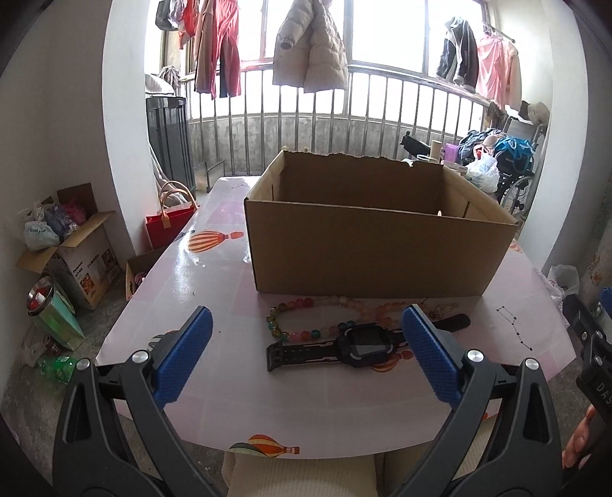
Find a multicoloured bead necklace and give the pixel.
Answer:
[306,317]

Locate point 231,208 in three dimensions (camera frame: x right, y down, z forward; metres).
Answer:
(-0.152, -0.071, 0.449)

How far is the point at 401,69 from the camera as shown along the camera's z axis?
156.8 cm

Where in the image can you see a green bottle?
(57,367)

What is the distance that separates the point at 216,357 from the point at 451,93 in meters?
2.418

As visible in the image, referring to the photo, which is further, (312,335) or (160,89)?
(160,89)

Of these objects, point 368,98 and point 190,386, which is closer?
point 190,386

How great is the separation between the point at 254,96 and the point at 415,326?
2.136 meters

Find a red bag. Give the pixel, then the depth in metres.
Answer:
(168, 226), 0.918 metres

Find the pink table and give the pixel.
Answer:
(214, 291)

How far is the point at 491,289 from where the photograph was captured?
0.264 m

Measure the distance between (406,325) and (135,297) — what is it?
309 millimetres

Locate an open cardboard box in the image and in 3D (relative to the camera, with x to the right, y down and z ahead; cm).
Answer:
(367, 245), at (5.6, 0.1, 21.7)

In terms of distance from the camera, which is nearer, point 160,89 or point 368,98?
point 160,89

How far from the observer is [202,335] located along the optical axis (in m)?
0.095

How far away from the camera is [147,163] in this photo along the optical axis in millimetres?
873

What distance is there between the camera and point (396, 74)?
150.7cm

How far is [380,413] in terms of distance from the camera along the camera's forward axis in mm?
151

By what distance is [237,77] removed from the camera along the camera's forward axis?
143.6 cm

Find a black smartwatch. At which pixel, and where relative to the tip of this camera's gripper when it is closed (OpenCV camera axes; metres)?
(363, 344), offset (0.051, 0.057, 0.065)

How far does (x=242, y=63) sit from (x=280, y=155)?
1976 millimetres

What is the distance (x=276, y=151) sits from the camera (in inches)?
78.62

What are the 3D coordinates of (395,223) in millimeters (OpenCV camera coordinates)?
(78, -18, 200)
